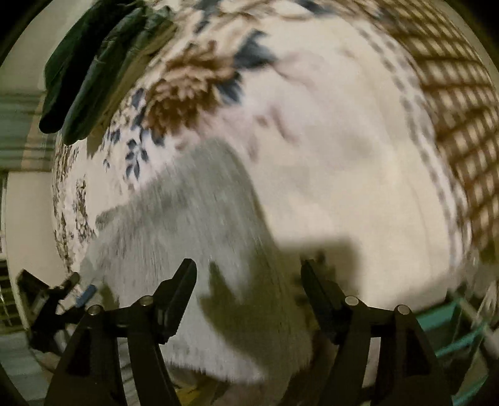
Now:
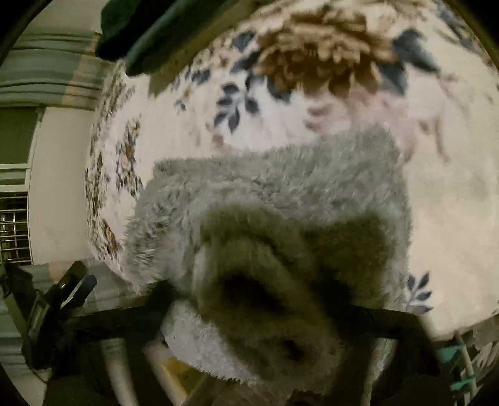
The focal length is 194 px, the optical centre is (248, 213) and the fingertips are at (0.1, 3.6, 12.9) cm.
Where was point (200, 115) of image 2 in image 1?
[118, 170]
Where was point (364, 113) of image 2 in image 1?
[210, 135]
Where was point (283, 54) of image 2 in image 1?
[159, 104]
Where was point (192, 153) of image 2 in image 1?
[119, 201]
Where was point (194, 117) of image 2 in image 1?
[115, 173]
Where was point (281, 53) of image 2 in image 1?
[158, 104]
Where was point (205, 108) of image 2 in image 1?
[120, 164]
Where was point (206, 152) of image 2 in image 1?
[126, 198]
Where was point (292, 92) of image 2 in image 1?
[164, 136]
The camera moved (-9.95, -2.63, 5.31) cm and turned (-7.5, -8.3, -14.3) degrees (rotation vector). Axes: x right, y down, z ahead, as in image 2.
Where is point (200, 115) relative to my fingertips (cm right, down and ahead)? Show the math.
Same point in image 1: (118, 170)
Lens distortion: too large to triangulate
Depth ≈ 27.4 cm
Right of the camera ≈ -7.6 cm
Down from the camera ≈ -15.6 cm
From the fingertips = (right, down, depth) − fingertips = (-7.6, -15.6, 27.4) − (0.1, 3.6, 12.9) = (-7.7, -19.2, 14.5) cm
Would the fingertips close on that exact spot? no
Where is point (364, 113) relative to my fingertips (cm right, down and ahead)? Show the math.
Same point in image 1: (210, 135)
Lens distortion: too large to triangulate
Depth ≈ 14.4 cm
Right of the camera ≈ 11.2 cm
Down from the camera ≈ -9.6 cm
From the fingertips = (right, down, depth) − fingertips = (11.2, -9.6, 14.4) − (0.1, 3.6, 12.9) = (11.1, -13.2, 1.5) cm
Would the fingertips close on that exact spot? no
